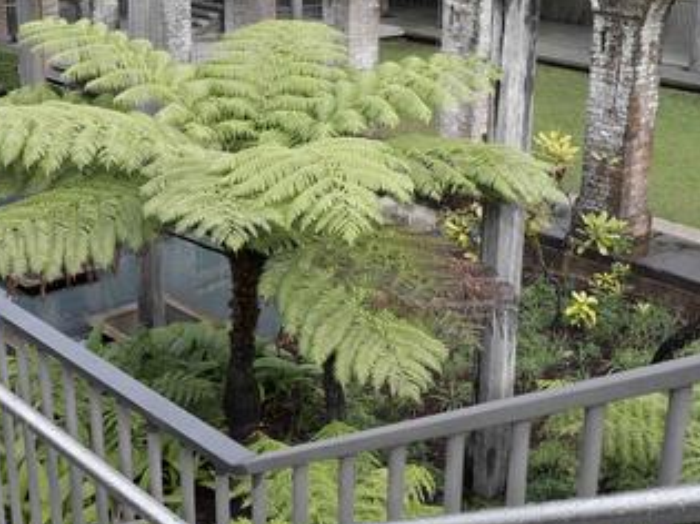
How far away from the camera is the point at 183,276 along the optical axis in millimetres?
10550

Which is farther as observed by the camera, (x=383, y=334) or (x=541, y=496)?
(x=541, y=496)

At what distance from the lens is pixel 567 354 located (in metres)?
8.80

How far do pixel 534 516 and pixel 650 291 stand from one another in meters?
9.27

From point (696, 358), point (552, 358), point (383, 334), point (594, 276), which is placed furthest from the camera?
point (594, 276)

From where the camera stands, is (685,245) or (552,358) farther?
(685,245)

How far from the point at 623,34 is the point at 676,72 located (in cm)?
961

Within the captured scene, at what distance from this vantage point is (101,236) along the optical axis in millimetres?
5321

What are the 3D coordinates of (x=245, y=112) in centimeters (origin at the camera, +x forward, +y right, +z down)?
(607, -55, -79)

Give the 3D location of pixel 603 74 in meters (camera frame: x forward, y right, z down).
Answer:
(11.18, 2.41, -1.80)

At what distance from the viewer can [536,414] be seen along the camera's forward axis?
5.33ft

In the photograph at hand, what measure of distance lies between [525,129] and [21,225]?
3.42 meters

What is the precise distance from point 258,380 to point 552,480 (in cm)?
180

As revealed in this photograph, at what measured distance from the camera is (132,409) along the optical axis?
2.26 meters

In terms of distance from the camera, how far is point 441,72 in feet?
20.3

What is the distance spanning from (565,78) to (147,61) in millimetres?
14042

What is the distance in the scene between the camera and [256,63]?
20.7 ft

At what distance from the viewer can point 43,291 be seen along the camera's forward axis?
9.59 metres

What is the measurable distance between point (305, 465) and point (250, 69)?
14.5 feet

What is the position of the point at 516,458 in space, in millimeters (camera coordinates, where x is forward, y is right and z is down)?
(1718, 240, 285)

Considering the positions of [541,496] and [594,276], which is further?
[594,276]

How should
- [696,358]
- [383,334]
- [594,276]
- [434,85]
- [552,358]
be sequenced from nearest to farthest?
1. [696,358]
2. [383,334]
3. [434,85]
4. [552,358]
5. [594,276]

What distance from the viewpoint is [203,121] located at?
612cm
